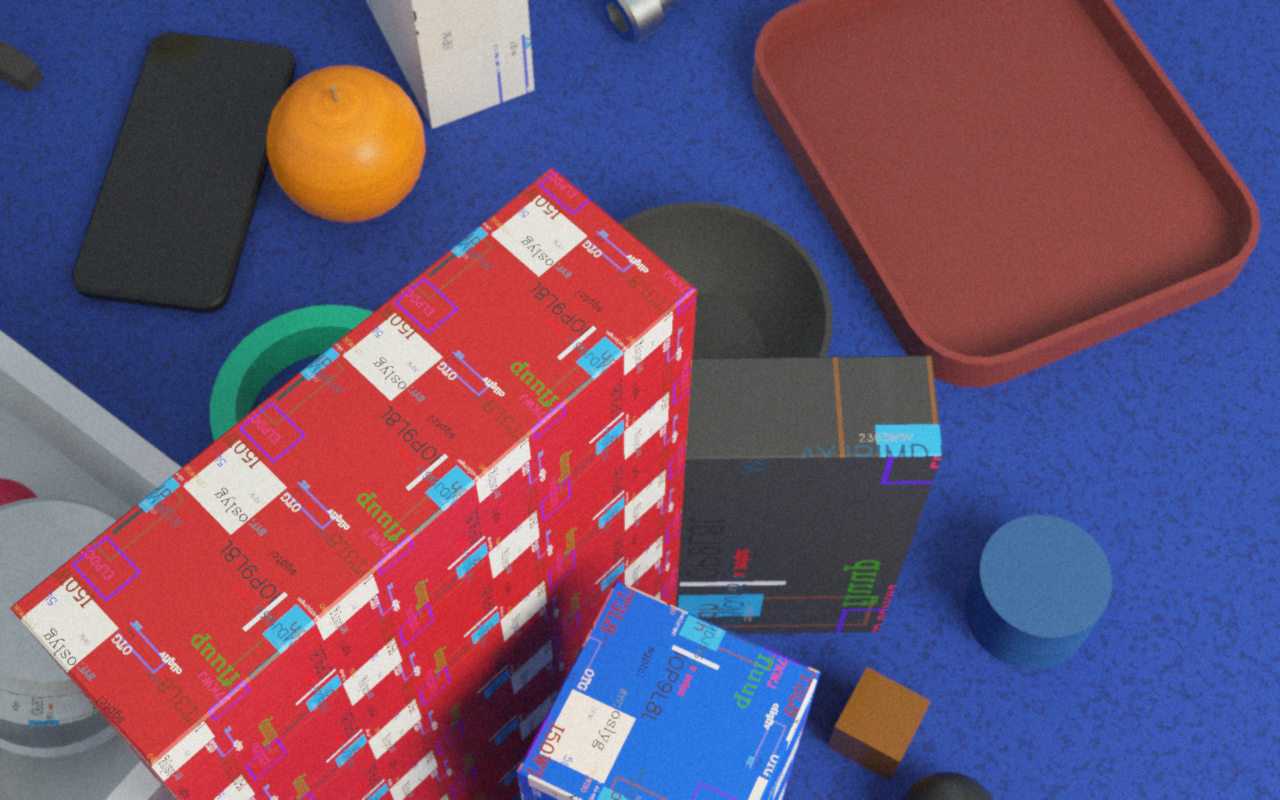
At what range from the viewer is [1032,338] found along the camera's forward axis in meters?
0.821

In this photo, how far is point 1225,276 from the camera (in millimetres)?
821

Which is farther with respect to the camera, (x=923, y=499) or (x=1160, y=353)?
(x=1160, y=353)

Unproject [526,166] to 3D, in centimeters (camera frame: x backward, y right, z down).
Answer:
(-86.6, -5.5, -11.2)

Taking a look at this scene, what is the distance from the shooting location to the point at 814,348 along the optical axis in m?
0.788

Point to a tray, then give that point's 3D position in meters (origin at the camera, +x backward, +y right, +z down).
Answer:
[1003, 173], at (-0.862, 0.174, -0.109)

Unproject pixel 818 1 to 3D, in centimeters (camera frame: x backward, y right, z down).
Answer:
(-88.5, 8.8, -19.6)

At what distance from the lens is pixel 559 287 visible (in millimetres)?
496

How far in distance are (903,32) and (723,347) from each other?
204 mm

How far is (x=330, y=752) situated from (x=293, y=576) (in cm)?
8.9

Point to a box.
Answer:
(803,489)

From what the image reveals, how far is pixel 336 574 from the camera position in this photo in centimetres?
45.7

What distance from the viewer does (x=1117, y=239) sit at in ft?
2.774

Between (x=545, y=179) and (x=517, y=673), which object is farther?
(x=517, y=673)

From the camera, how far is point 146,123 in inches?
34.10

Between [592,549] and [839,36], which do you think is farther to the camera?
[839,36]

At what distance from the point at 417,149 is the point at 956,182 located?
0.840ft

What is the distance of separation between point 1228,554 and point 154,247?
19.75 inches

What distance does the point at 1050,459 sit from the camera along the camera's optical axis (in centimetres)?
79.6
